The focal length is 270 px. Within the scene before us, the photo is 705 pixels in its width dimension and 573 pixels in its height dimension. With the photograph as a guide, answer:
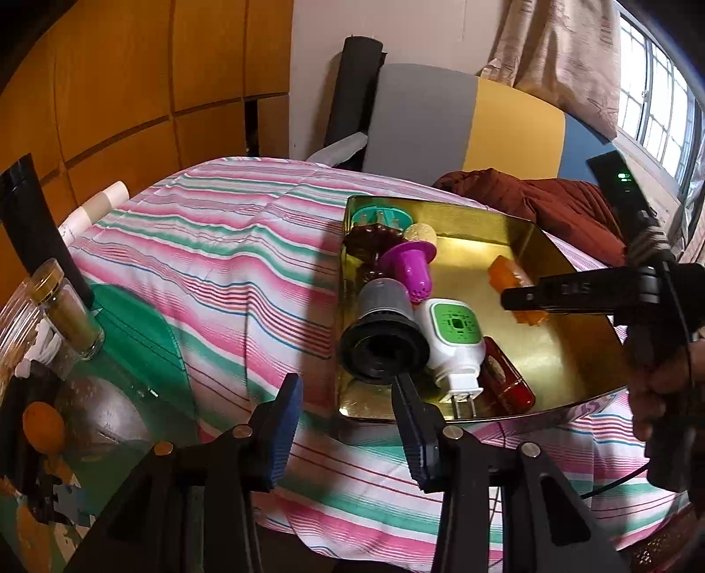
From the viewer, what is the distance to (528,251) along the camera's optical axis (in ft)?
1.068

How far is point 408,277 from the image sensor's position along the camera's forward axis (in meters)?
0.229

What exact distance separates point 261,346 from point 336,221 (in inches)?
8.83

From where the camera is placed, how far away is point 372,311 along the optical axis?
6.65 inches

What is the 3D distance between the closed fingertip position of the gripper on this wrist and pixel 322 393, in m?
0.067

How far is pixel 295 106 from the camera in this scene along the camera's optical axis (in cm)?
110.8

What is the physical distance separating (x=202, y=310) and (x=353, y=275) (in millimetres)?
153

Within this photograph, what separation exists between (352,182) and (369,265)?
29.0 cm

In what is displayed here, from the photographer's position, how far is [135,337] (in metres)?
0.205

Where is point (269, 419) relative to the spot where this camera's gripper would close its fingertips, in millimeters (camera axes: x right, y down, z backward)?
(-26, 4, 46)

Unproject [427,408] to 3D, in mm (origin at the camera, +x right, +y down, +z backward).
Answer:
(29, 36, -89)

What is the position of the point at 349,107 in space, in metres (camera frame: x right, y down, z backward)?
(0.012, -0.830, -0.903)

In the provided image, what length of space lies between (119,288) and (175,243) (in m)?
0.103

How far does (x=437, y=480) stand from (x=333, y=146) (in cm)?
85.1

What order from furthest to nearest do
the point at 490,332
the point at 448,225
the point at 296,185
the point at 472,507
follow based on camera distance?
the point at 296,185
the point at 448,225
the point at 490,332
the point at 472,507

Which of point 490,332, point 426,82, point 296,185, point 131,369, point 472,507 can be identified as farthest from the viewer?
point 426,82

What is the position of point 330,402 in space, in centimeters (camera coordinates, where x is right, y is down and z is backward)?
(-1.2, 6.7, -18.5)

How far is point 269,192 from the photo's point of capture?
434 mm

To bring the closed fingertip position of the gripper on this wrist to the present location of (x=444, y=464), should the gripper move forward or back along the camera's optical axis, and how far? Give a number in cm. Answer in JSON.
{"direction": "back", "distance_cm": 6.3}

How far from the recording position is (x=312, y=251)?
12.24 inches

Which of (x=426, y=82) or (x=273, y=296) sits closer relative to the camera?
(x=273, y=296)

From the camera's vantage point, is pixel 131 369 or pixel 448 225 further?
pixel 448 225

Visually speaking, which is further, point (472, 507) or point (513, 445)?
point (513, 445)

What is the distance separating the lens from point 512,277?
0.201 m

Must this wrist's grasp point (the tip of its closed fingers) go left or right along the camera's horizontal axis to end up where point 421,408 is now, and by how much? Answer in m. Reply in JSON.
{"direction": "right", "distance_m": 0.027}

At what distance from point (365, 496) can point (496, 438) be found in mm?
102

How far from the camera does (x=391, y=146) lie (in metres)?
0.884
